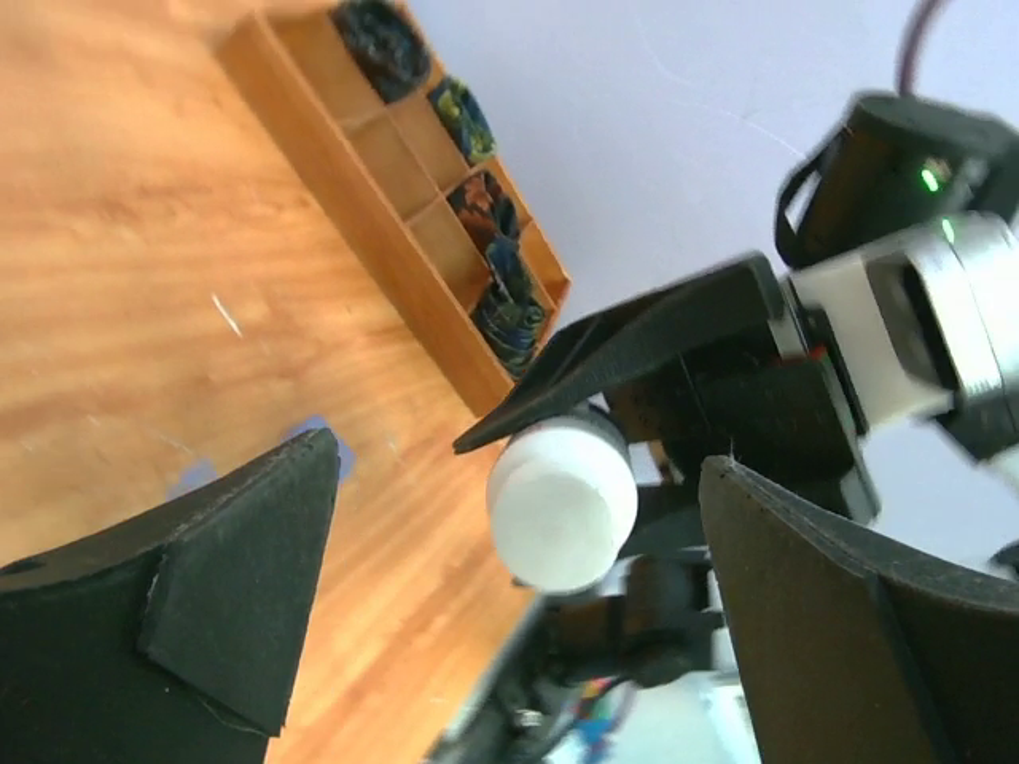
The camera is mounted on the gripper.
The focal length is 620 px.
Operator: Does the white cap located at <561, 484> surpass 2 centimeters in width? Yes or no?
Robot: yes
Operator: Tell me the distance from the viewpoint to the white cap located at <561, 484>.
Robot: approx. 0.179 meters
